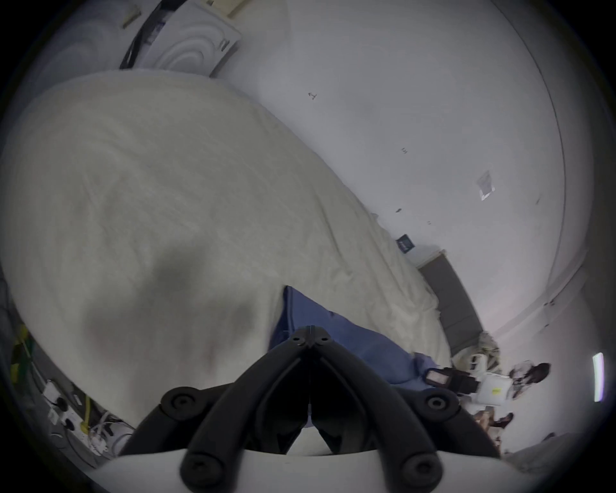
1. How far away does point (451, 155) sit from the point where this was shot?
35.8 inches
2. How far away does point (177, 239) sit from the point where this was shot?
6.4 inches
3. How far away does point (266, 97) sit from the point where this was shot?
33.8 inches
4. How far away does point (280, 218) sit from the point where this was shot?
12.7 inches
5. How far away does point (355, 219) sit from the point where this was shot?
27.3 inches
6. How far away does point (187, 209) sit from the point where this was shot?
7.4 inches
